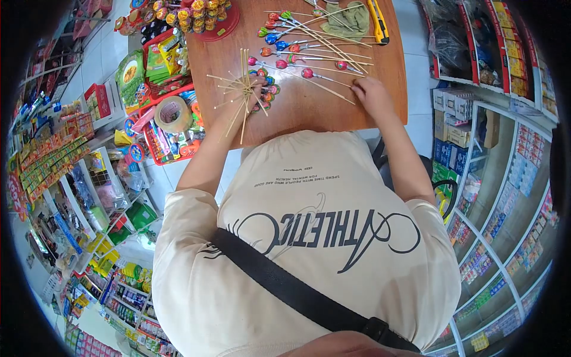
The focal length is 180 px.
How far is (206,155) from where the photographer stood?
1.133ft

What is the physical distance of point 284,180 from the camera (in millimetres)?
228

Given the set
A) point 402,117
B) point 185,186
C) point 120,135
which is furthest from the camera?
point 120,135

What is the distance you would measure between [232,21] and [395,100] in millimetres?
493

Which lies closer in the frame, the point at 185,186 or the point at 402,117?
the point at 185,186

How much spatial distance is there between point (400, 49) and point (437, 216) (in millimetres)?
451

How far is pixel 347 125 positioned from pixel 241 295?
0.467m

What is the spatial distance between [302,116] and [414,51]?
4.311ft

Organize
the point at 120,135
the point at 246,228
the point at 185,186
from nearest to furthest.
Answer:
the point at 246,228 → the point at 185,186 → the point at 120,135

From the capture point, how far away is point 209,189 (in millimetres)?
349

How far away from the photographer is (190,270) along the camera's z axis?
0.142m

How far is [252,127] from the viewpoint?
1.545 ft

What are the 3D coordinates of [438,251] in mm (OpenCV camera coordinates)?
(170, 92, 135)

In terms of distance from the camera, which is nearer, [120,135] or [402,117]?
[402,117]

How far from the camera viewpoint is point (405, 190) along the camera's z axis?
0.324 metres

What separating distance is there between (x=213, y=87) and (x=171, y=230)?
36.5cm

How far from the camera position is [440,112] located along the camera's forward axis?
1.036 metres

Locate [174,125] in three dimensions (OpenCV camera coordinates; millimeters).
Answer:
(-357, -142, 493)

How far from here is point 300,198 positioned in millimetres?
192

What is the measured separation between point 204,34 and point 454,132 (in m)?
1.692

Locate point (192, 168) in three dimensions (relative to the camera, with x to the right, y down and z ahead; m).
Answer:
(-0.194, -0.003, 0.344)

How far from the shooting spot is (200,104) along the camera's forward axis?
43.2 centimetres
